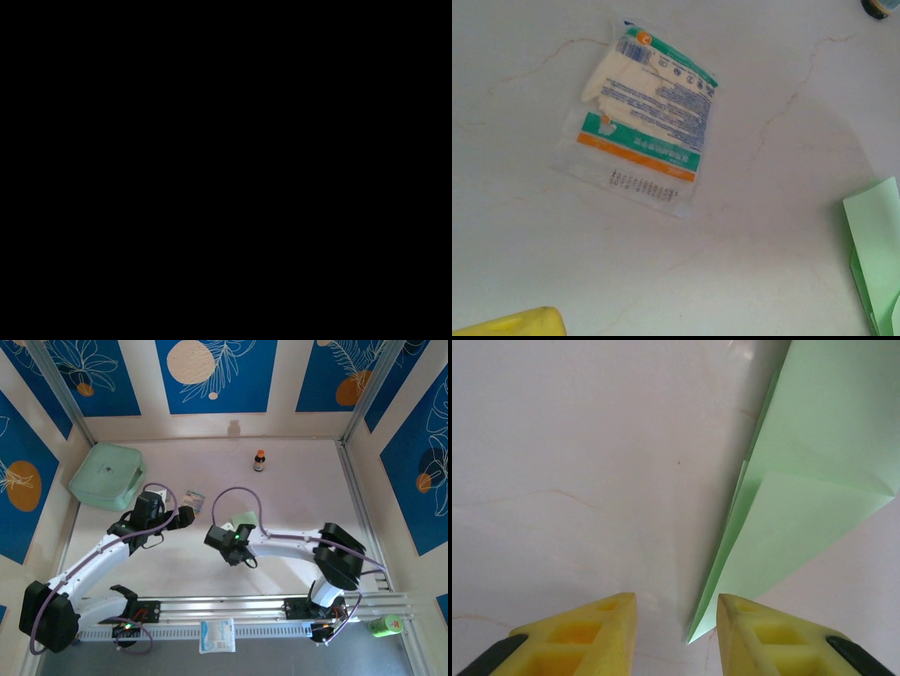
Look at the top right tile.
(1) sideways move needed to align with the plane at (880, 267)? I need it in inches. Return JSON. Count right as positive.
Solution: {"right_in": 5.6}
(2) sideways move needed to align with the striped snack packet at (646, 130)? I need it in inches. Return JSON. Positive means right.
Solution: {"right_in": -2.3}
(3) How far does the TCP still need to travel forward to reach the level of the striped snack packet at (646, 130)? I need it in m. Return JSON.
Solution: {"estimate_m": 0.161}
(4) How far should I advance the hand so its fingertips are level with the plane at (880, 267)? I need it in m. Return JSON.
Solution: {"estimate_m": 0.191}
